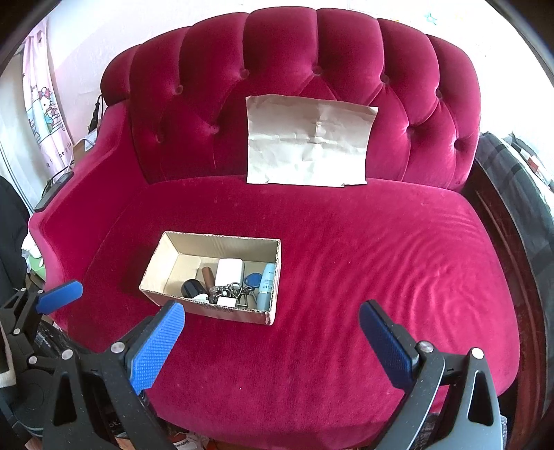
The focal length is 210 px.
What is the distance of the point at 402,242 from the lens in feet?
1.239

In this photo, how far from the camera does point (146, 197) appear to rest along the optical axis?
0.532 m

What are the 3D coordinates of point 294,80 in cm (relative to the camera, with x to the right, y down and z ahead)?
(4.8, -37.9, 40.3)

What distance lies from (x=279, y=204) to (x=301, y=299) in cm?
22.0

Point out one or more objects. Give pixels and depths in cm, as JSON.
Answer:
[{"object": "open cardboard box", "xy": [163, 277], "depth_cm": 34.0}, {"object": "crumpled beige paper sheet", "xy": [306, 142], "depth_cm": 48.3}, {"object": "red velvet sofa seat", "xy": [364, 249], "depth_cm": 37.6}, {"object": "light blue tube", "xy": [266, 286], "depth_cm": 31.7}, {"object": "white case", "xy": [229, 272], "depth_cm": 33.7}, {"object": "brown cylinder", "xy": [208, 275], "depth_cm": 34.7}]

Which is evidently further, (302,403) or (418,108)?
(418,108)

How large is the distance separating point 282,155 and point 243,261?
290mm

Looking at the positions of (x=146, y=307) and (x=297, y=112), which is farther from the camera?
(x=297, y=112)

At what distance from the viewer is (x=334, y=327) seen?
0.296m

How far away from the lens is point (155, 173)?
0.591m

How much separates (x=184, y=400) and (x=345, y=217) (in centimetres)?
45.0

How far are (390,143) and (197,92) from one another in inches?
20.63

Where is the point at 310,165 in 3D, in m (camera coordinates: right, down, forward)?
(0.091, -0.184, 0.506)

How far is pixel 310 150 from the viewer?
0.493m

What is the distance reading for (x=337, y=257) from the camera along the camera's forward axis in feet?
1.219

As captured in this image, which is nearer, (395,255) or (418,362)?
(418,362)

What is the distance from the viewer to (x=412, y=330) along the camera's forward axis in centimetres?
27.4

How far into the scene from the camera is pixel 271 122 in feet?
1.477
